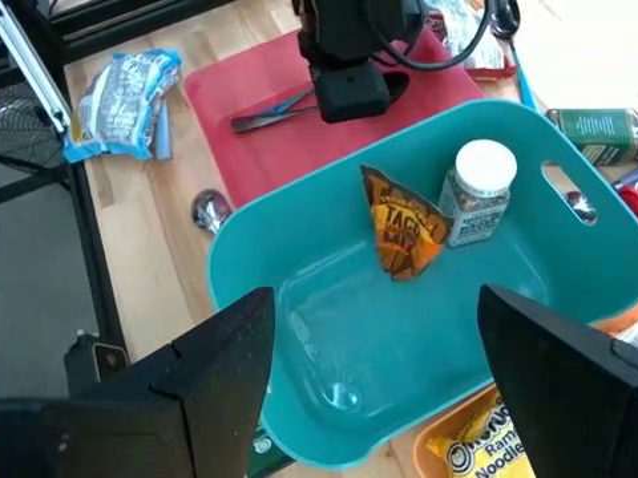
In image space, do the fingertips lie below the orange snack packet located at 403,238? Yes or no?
yes
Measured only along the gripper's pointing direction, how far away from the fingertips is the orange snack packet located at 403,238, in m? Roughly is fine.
approximately 0.24 meters
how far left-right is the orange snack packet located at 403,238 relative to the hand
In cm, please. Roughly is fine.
4 centimeters right
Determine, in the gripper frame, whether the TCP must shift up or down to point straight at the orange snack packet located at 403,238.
down
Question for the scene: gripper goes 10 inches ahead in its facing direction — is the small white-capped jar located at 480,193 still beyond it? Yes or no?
no
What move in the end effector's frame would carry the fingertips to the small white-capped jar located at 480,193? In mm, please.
90 millimeters right, 27 millimeters down, 217 millimeters forward
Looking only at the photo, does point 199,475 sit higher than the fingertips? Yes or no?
no
